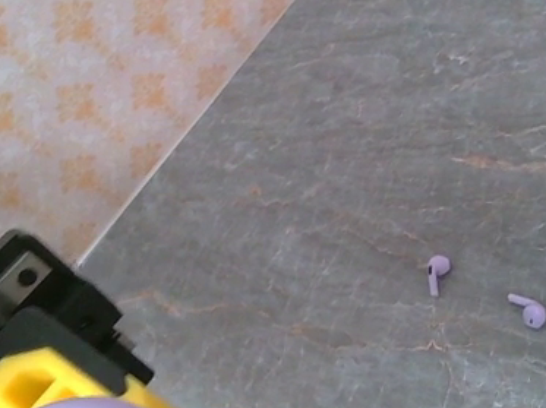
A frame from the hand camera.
Checking: how far is the spot at (139, 342) from my camera right now, in inches?
23.3
What's the spatial distance between the spot at (262, 186) and the spot at (119, 376), in inches?
18.8
Give me the depth of the spot at (475, 173). Answer in inches.
18.5
